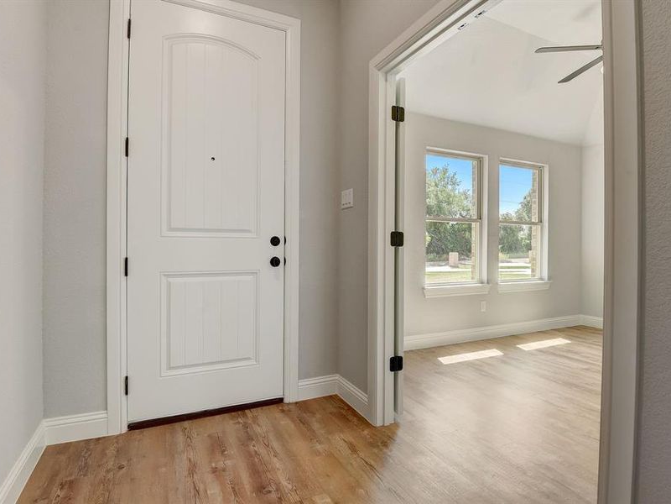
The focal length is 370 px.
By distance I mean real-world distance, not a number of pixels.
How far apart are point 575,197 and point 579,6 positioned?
2.66m

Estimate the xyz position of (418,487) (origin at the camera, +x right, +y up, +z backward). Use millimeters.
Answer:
(336, -956, -1502)

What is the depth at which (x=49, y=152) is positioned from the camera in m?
1.87

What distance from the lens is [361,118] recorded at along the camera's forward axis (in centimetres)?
223

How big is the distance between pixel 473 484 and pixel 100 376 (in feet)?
6.13

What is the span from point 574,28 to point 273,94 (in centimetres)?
277

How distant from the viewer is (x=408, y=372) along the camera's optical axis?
9.87 ft

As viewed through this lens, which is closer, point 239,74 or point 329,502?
point 329,502

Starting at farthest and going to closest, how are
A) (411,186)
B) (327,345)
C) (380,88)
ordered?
(411,186), (327,345), (380,88)

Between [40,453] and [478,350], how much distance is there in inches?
134

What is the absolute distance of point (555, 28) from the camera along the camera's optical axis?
3197 millimetres

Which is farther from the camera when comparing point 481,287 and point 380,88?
point 481,287

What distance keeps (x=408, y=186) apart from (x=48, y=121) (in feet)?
9.34

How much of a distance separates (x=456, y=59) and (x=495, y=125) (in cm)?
115

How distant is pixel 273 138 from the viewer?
2332 millimetres

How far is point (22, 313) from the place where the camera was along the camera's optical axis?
158 cm

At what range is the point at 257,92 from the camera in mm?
2299

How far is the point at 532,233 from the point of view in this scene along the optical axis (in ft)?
15.5

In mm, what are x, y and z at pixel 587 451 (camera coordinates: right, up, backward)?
(1232, -973, -1785)

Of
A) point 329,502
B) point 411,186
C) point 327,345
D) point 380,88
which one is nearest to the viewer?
point 329,502

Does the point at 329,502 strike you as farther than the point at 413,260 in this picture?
No

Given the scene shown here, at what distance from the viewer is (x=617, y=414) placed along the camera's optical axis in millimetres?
992

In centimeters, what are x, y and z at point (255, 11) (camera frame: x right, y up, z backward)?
(-49, 146, -228)
